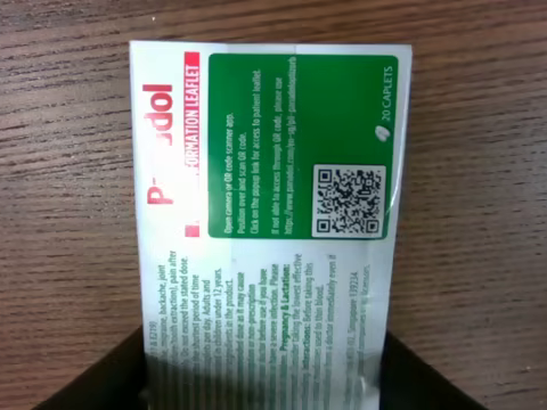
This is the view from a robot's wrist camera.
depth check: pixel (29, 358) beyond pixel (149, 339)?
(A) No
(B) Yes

B

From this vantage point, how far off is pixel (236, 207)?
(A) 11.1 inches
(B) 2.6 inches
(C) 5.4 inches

B

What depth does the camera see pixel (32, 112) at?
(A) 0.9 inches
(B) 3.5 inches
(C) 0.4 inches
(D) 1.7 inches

B

